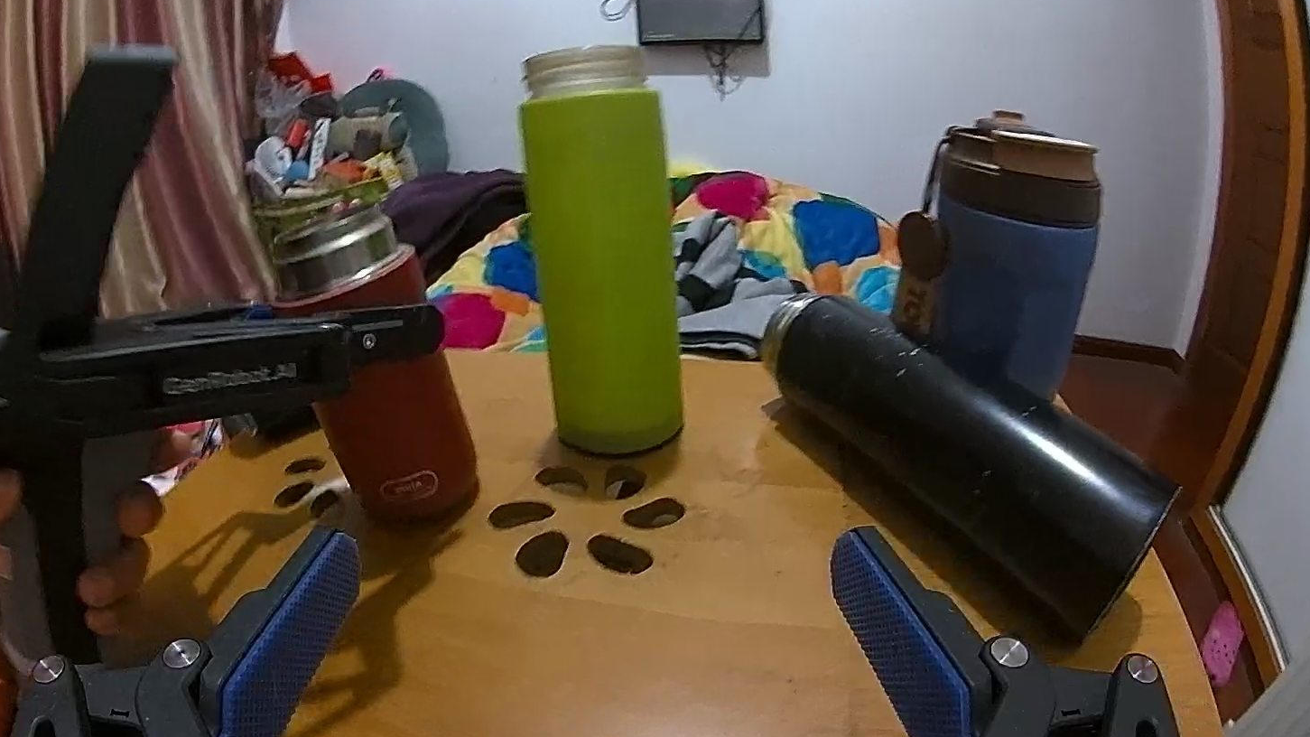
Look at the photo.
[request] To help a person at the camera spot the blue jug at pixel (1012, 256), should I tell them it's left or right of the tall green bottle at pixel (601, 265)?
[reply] right
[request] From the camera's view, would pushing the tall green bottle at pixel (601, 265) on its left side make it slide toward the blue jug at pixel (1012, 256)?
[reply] yes
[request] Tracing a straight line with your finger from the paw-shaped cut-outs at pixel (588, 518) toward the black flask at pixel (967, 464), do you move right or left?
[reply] right
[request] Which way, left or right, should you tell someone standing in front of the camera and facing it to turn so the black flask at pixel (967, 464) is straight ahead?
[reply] left
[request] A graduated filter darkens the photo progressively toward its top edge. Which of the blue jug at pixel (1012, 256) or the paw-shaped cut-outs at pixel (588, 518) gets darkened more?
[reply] the blue jug
